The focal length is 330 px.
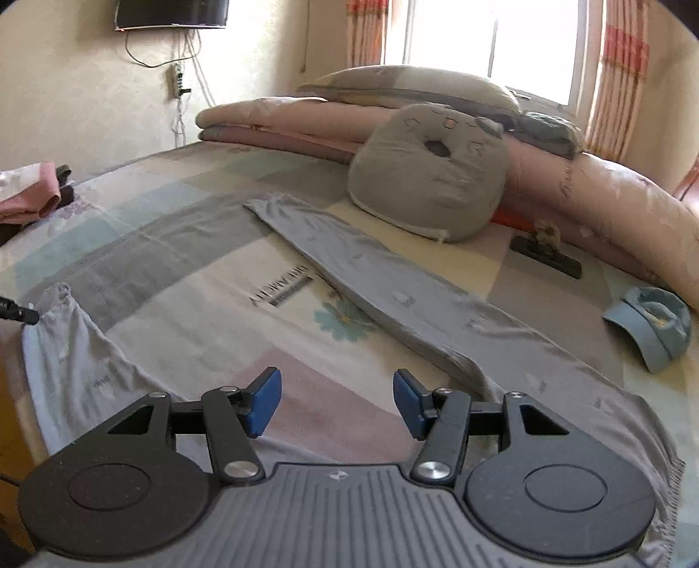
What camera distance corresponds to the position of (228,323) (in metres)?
0.349

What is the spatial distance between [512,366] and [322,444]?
0.223 m

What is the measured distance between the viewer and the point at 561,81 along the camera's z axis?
1.511m

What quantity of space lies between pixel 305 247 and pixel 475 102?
58.9 centimetres

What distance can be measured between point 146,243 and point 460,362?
1.649 ft

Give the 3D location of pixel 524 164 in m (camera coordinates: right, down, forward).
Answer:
(0.402, -0.300, 0.585)

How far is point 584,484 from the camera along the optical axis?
4.3cm

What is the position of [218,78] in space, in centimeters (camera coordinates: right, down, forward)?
(-75.8, -138.7, 157.8)

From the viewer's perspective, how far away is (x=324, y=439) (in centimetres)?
24.9

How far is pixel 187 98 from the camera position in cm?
148.0

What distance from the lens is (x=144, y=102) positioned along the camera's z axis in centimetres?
127.5

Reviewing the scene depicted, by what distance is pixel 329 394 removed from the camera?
0.288 meters

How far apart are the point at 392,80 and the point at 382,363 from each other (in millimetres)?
819

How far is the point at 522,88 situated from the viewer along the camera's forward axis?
170.8 centimetres

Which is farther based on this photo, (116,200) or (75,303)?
(116,200)

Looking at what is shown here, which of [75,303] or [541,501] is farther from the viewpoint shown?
[75,303]

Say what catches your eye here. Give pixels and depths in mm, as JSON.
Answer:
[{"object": "light grey trousers", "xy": [393, 297], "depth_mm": 410}, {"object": "cat cushion", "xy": [430, 175], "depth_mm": 559}]

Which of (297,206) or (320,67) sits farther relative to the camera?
(320,67)
